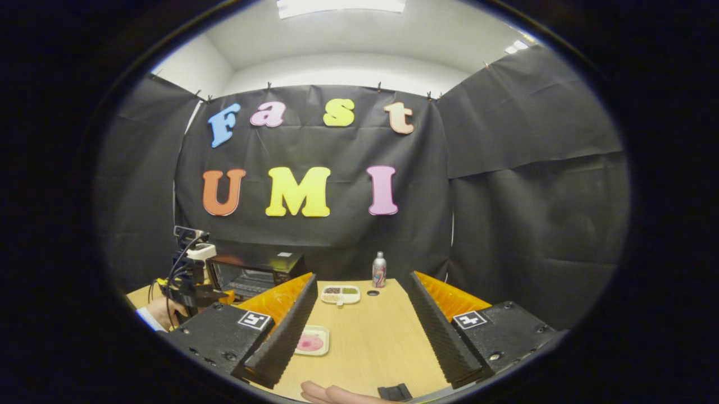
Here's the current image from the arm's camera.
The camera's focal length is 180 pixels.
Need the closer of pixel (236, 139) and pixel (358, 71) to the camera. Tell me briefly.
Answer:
It's pixel (236, 139).
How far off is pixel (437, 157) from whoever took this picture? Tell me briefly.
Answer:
The camera is 1049 mm from pixel (437, 157).
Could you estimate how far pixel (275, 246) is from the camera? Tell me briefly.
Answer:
About 886 mm.
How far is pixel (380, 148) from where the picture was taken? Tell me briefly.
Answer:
1004 mm from the camera.
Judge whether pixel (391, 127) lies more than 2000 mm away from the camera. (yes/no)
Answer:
no
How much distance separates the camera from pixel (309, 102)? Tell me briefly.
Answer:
Its depth is about 950 mm.
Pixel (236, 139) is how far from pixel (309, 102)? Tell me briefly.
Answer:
About 534 mm.
